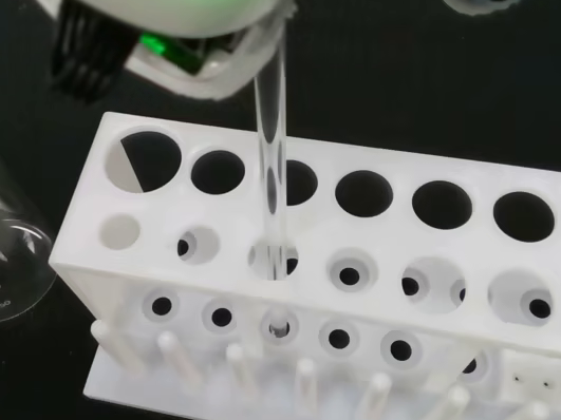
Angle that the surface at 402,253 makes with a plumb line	89°
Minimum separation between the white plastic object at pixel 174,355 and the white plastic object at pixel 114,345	0.7 inches
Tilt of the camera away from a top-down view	28°
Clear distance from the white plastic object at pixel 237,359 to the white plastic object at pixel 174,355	0.7 inches
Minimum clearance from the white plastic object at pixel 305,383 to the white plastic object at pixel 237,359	0.7 inches
